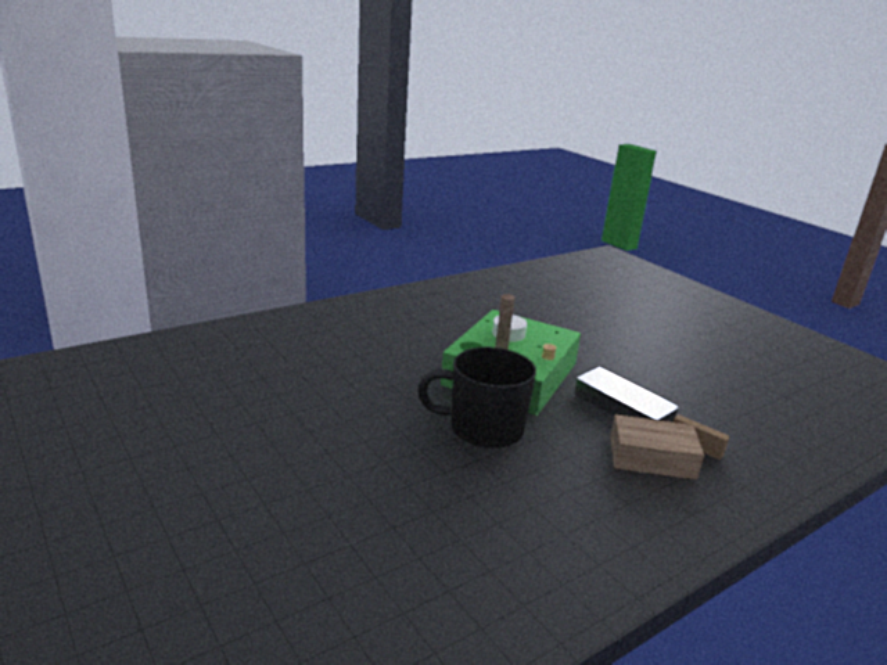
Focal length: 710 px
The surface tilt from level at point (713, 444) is 89°.
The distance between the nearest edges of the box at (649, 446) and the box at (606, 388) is 1.3cm.
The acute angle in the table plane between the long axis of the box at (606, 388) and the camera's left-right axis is 48°.
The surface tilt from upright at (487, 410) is 3°.
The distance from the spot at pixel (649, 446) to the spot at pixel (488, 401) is 15.9cm.
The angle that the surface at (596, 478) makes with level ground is 0°.
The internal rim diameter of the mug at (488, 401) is 7.9cm.
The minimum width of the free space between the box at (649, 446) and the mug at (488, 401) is 8.8cm.
